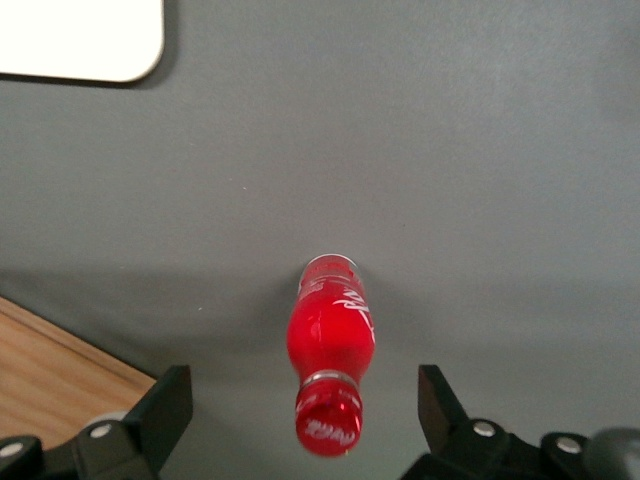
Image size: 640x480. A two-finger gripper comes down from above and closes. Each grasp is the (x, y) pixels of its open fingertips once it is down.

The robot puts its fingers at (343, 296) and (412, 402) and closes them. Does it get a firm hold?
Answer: No

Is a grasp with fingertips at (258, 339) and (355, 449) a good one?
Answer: Yes

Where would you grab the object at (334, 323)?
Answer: [[272, 367], [383, 360]]

